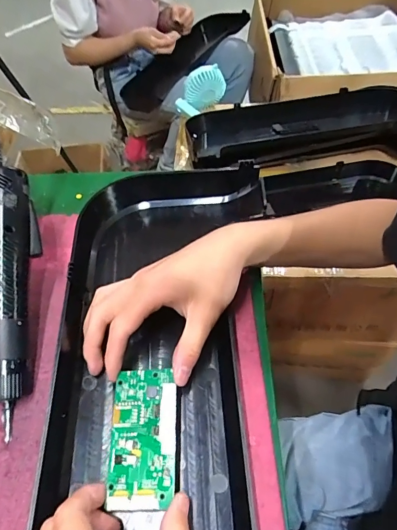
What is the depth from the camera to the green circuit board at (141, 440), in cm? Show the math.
Edge pixels: (144, 370), (139, 511)
True size across the line of sight ≈ 10.4 cm
Apparent size = sqrt((144 - 139)^2 + (511 - 370)^2) = 141 px
Focal length ≈ 380 px
Depth = focal length * true size / apparent size = 380 * 10.4 / 141 = 28.0 cm
